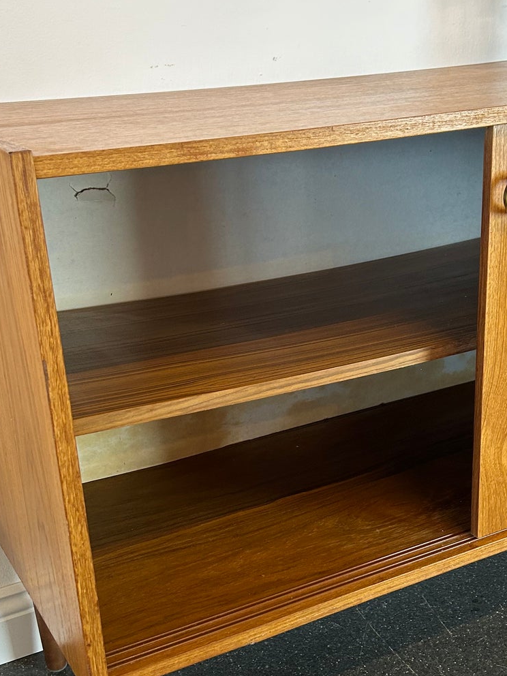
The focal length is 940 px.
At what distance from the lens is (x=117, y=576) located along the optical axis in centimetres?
96

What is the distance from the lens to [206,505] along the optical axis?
1.11 metres

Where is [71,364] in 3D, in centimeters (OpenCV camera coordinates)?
(-18, 3, 95)

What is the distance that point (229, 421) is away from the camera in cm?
130

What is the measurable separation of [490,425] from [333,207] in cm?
48

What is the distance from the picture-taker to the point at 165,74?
3.77 ft

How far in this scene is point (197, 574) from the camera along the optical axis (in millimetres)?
960

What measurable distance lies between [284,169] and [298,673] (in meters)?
0.65

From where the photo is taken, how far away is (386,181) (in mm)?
1338

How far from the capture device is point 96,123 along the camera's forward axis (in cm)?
87

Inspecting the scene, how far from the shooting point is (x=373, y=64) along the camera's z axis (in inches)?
50.1

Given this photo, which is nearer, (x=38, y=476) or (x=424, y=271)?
(x=38, y=476)

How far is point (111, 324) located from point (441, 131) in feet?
1.51

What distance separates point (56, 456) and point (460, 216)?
88 centimetres

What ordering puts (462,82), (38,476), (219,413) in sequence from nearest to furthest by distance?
(38,476) → (462,82) → (219,413)

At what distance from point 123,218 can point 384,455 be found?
44 cm

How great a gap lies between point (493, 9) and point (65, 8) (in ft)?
2.03

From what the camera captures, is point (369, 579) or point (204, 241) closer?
point (369, 579)

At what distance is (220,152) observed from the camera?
2.43 feet

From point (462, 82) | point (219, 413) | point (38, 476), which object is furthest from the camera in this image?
point (219, 413)

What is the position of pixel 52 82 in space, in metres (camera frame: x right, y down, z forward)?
(-0.22, -0.28, 1.09)

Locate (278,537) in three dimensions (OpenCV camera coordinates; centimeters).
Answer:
(3, 22, 102)

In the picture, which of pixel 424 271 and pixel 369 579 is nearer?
pixel 369 579
